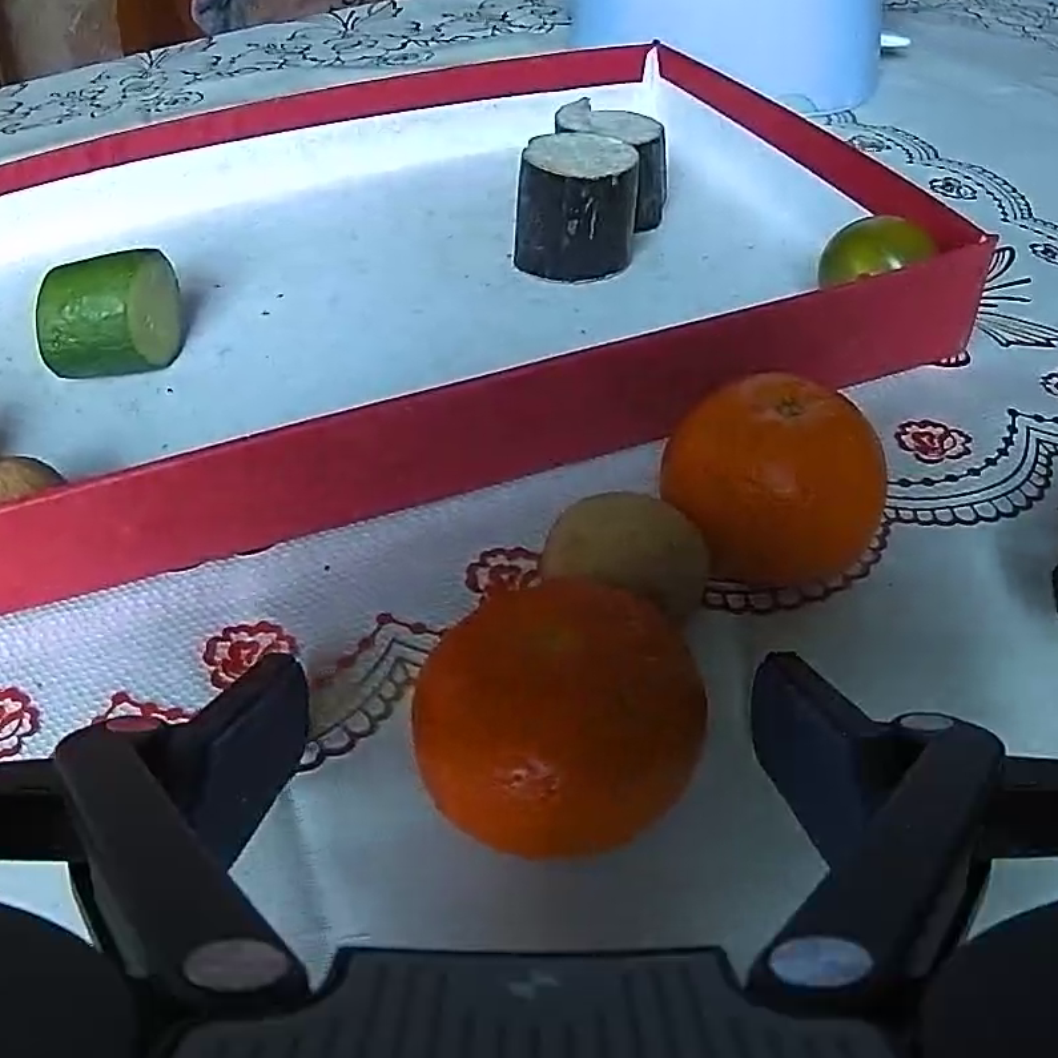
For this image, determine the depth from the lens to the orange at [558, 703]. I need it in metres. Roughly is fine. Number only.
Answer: 0.13
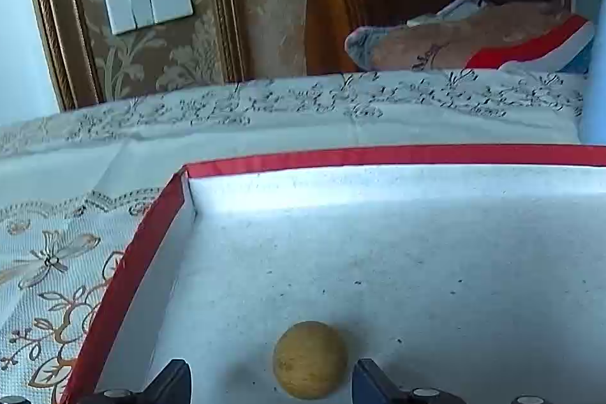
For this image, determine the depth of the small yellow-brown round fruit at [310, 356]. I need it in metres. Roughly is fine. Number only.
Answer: 0.17
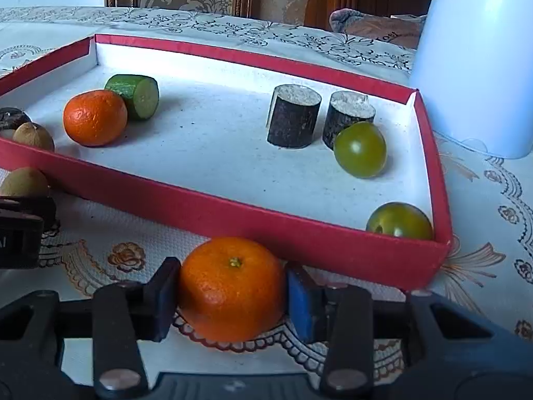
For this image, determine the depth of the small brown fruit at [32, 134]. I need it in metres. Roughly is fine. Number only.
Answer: 0.21
